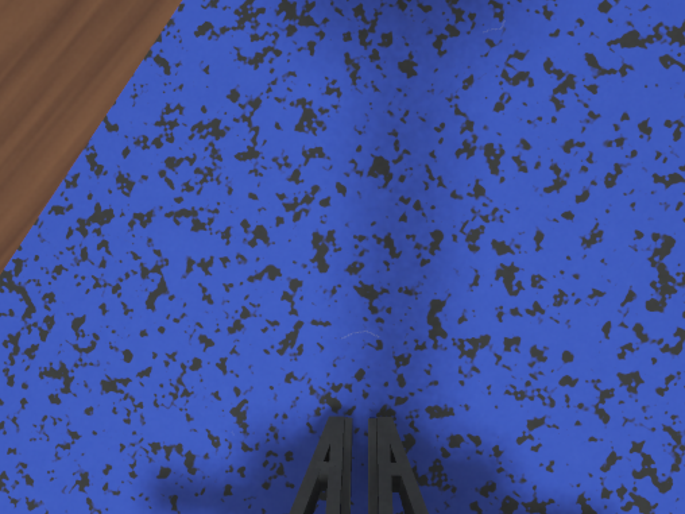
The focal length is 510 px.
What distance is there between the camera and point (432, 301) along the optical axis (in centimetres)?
13.8

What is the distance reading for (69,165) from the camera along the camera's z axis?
151mm

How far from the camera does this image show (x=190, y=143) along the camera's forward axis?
0.478 feet

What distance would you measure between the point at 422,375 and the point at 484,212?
47mm

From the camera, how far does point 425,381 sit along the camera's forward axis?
138 mm

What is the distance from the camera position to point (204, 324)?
0.146 m

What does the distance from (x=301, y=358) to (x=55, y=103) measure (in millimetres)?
103

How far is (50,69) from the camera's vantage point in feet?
0.497

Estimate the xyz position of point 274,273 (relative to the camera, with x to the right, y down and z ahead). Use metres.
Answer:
(-0.019, 0.005, 0.143)

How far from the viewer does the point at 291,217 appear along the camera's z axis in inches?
5.61

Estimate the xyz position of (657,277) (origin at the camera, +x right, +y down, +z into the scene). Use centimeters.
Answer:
(8.2, 0.5, 13.1)

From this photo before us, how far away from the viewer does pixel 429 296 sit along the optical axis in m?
0.138

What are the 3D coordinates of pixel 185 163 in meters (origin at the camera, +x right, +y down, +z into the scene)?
(-0.044, -0.026, 0.146)

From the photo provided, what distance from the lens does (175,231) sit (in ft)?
0.481

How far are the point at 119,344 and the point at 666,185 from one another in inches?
6.13

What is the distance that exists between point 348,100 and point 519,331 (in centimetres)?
7.8

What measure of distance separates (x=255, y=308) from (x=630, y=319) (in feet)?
0.329
